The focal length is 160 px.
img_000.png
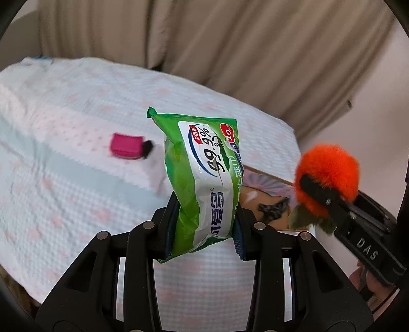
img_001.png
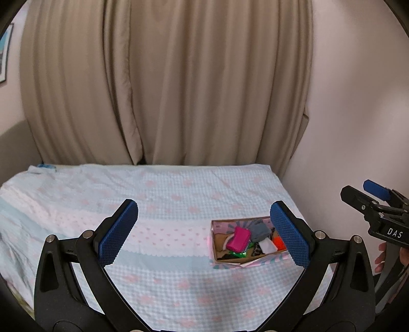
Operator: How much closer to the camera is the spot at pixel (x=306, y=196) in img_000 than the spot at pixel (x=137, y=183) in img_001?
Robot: 69.2 centimeters
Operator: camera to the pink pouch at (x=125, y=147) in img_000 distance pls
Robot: 40.7 centimeters
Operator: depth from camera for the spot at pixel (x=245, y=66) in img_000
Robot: 68.4 centimeters
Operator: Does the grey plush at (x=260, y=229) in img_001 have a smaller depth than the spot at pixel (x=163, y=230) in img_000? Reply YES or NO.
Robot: NO
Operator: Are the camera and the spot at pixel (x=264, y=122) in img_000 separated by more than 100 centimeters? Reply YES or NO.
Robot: NO
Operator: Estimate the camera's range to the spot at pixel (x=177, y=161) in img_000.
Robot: 8.6 centimeters
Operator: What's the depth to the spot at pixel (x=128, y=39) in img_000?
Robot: 55.1 centimeters
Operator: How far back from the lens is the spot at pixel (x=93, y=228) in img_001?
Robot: 52.8 centimeters
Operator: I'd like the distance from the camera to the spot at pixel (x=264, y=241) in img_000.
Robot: 6.5 centimeters
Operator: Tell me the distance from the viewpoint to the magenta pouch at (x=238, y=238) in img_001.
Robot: 51.1 centimeters
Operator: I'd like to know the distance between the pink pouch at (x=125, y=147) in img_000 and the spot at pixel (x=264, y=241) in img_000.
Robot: 43.0 centimeters
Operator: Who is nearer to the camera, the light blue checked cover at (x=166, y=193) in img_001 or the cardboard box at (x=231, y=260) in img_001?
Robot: the cardboard box
